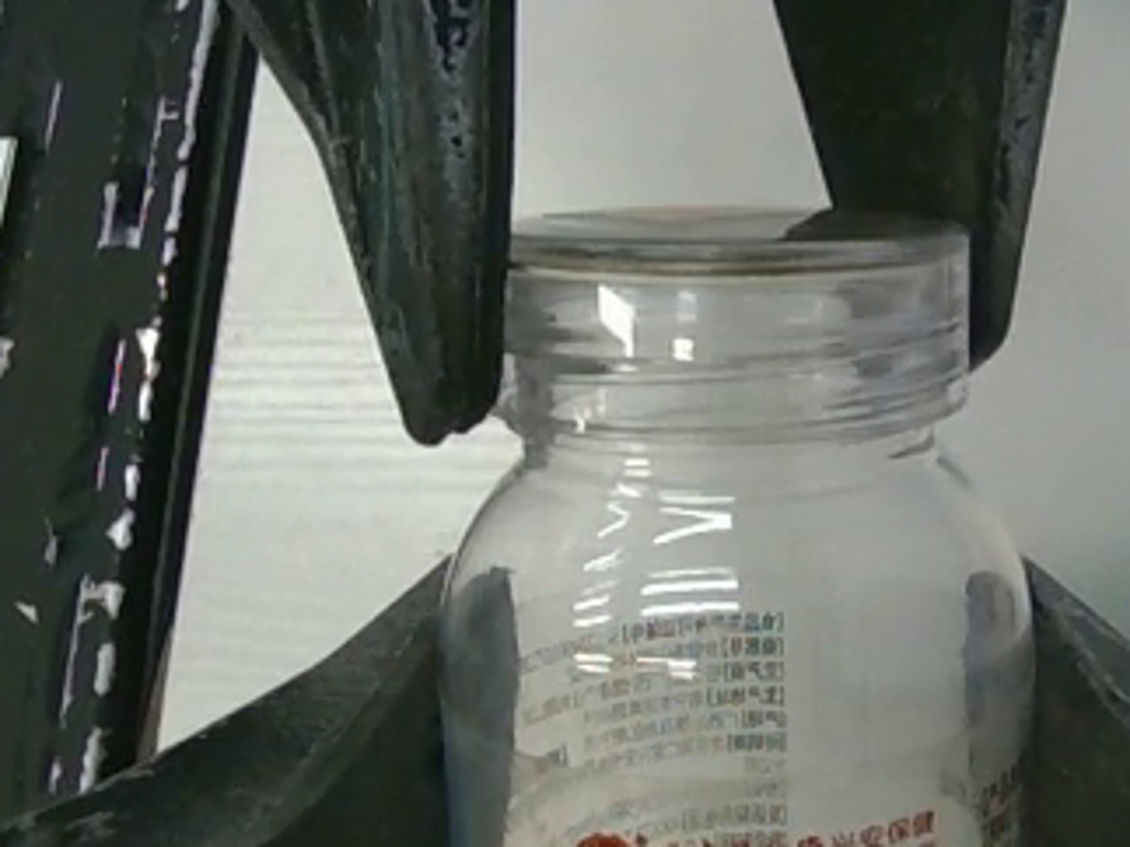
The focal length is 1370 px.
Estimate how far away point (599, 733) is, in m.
0.097
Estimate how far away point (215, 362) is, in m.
0.348
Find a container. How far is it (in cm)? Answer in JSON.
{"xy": [739, 638], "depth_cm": 9.5}
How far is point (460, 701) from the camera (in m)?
0.108
